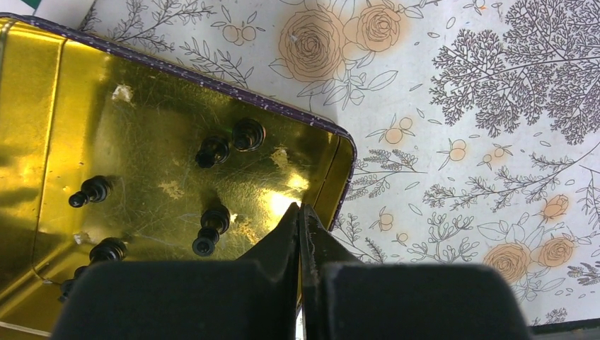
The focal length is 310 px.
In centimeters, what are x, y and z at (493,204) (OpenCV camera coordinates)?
(14.0, 2.3, 22.2)

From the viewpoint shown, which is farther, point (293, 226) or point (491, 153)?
point (491, 153)

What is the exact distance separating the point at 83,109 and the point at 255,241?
13.4 centimetres

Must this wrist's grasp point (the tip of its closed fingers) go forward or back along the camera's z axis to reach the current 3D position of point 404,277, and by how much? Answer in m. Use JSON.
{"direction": "back", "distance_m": 0.117}

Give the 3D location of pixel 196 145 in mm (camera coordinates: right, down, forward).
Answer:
(-67, -17, 191)

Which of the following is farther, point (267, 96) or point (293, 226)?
point (267, 96)

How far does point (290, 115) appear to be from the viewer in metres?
0.148

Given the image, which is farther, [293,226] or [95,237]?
[95,237]

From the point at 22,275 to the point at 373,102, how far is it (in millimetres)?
254

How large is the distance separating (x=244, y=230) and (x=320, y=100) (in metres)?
0.101

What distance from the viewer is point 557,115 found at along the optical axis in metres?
0.206

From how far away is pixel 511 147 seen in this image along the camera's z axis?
0.691 feet

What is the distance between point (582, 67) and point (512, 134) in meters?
0.058

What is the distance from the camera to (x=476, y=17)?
185 millimetres

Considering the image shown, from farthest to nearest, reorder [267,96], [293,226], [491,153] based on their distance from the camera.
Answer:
[491,153] > [267,96] > [293,226]

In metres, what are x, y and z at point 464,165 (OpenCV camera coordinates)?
(0.113, -0.006, 0.212)

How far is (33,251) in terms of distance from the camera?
8.04 inches

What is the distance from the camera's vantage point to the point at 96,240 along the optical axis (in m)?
0.207

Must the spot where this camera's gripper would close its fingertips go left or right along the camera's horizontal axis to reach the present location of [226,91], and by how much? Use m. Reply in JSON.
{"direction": "left", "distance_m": 0.035}

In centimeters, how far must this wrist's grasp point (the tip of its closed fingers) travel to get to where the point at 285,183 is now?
5.5

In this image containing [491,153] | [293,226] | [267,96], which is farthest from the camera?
[491,153]

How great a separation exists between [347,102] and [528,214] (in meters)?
0.163

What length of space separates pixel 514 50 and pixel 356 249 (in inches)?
6.58

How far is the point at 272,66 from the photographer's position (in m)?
0.185

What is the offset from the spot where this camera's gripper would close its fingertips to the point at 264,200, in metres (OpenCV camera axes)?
(-0.025, 0.000, 0.055)

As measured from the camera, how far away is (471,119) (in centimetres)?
20.3

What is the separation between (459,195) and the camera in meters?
0.219
